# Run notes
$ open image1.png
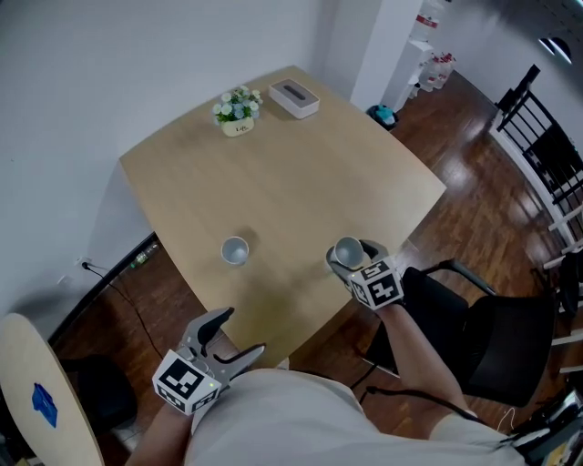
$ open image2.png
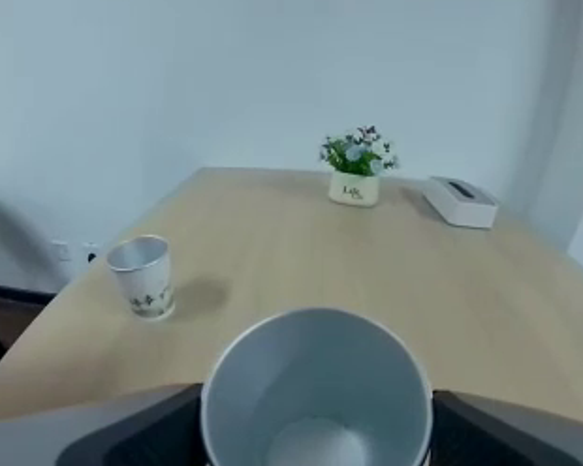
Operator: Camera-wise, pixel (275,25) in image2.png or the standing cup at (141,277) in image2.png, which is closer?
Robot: Going with the standing cup at (141,277) in image2.png.
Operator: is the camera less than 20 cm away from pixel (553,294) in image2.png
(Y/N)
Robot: N
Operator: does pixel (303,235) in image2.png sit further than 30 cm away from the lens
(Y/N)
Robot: Y
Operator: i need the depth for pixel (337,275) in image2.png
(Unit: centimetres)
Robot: I'd estimate 43.0 cm.
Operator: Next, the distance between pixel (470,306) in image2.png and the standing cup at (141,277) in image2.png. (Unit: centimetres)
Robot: My estimate is 44.3 cm.
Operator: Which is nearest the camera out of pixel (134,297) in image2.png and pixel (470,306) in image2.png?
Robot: Closer: pixel (134,297) in image2.png
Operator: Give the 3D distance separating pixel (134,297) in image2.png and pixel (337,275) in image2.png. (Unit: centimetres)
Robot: About 28.4 cm.
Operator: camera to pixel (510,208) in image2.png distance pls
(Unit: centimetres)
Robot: Approximately 87.4 cm.
